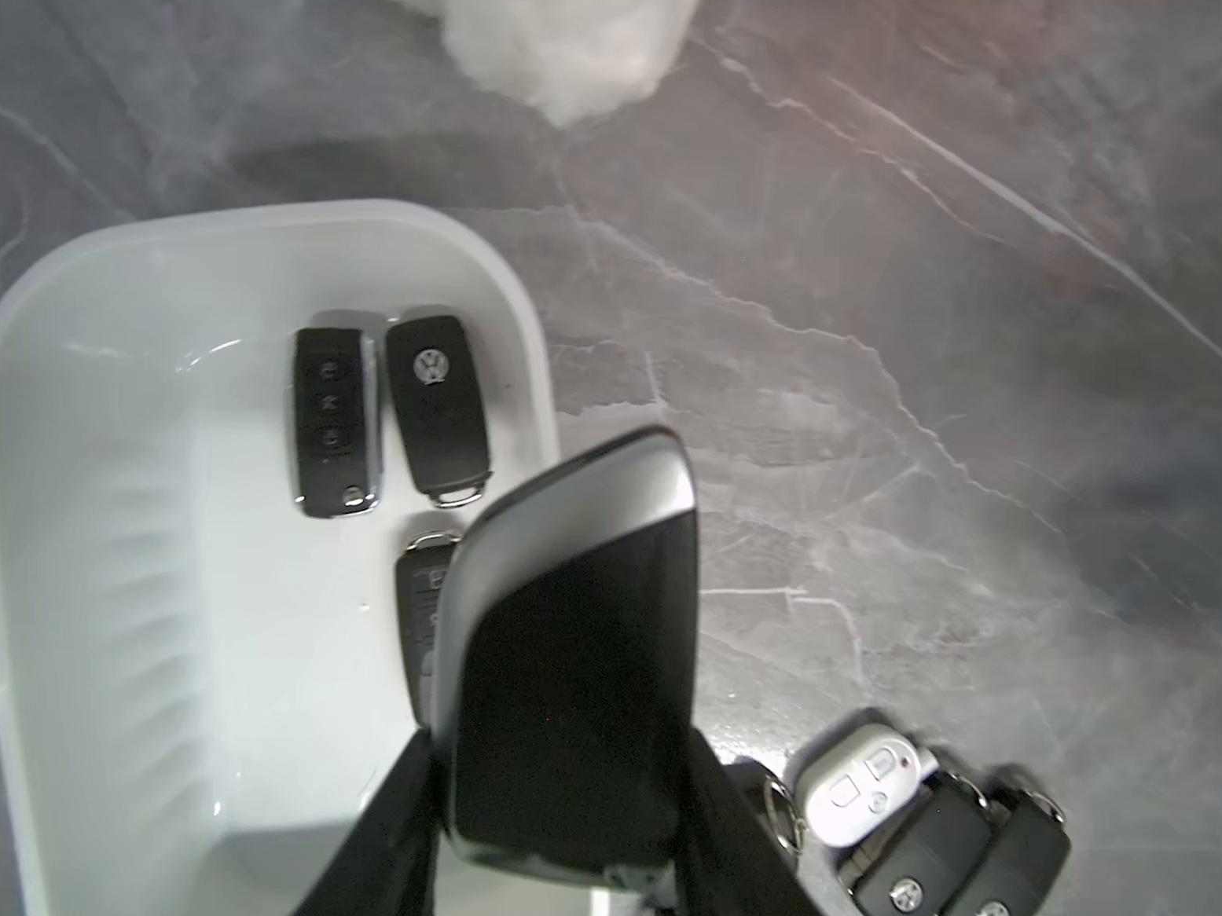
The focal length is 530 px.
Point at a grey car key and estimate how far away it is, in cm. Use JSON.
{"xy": [937, 846], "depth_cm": 21.6}
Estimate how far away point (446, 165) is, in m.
0.223
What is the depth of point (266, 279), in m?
0.184
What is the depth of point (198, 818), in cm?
20.6
